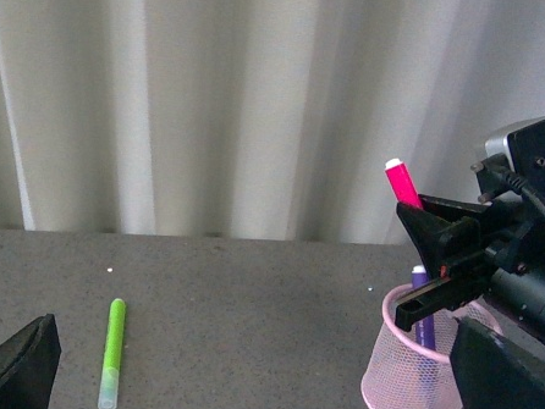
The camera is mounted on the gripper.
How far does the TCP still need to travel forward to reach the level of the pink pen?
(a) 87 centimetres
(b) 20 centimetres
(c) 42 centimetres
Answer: (b)
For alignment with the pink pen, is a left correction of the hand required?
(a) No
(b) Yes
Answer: (a)
